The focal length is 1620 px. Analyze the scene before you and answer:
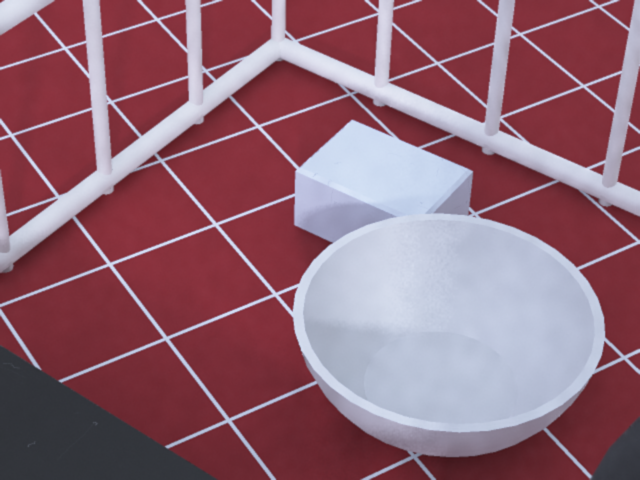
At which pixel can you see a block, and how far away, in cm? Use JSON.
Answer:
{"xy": [374, 183], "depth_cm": 53.3}

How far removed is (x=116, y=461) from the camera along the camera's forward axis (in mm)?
417

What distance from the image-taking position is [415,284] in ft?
1.687

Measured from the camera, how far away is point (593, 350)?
1.530ft

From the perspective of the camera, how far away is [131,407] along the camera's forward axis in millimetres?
491

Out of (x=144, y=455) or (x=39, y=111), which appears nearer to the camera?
(x=144, y=455)

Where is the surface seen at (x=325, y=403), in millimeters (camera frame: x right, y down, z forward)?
(2, 50, 495)

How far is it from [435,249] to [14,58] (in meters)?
0.205

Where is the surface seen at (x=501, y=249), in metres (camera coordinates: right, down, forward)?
(0.057, 0.003, 0.508)

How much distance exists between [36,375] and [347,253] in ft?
0.361

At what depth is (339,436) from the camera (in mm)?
485

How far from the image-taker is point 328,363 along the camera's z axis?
0.486m

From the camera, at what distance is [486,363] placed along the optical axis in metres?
0.504

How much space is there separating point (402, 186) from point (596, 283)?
0.238 feet

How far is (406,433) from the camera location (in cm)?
44.7

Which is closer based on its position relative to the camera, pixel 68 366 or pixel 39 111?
pixel 68 366

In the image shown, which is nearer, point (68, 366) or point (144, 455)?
point (144, 455)

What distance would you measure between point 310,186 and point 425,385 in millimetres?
84
